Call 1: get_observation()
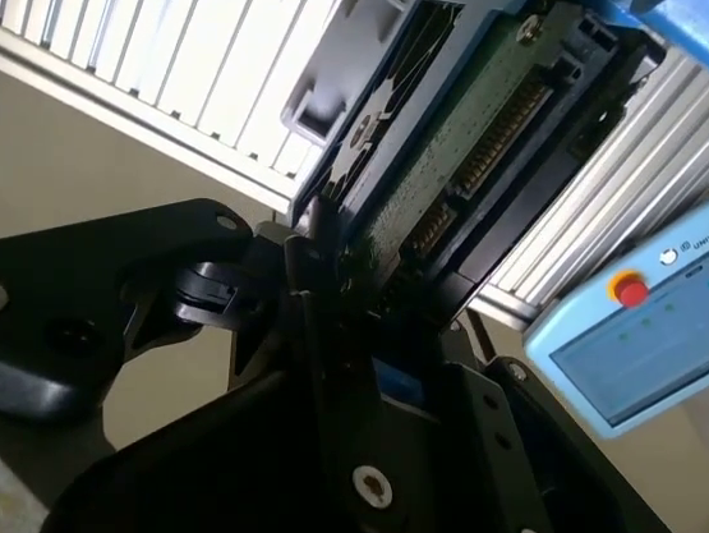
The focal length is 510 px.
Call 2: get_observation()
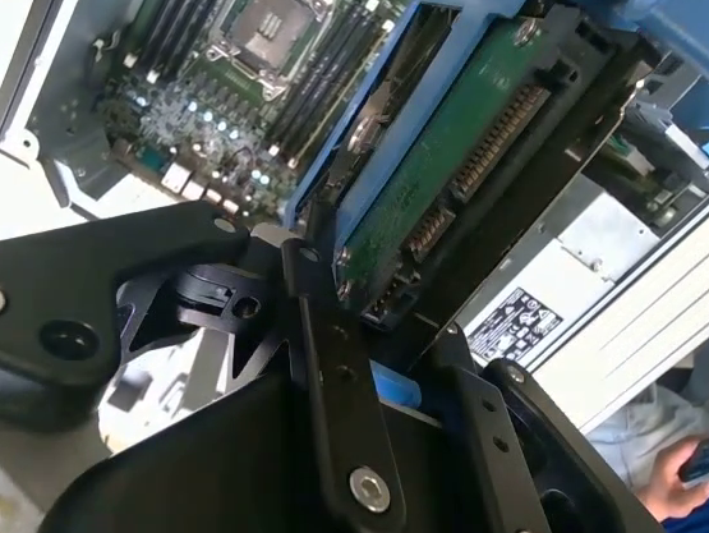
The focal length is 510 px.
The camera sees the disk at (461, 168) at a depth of 10.6 cm.
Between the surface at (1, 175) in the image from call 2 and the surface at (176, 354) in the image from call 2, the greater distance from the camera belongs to the surface at (176, 354) in the image from call 2.
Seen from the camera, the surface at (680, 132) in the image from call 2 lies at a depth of 33.9 cm.
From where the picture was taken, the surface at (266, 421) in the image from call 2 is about 7.8 cm away.
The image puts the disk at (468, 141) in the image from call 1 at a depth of 11.0 cm.
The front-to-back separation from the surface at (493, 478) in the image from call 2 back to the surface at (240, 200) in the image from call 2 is 40.2 cm.
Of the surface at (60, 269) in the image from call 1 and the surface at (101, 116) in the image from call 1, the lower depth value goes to the surface at (60, 269) in the image from call 1.
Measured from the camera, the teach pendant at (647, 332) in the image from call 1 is 56.0 cm away.
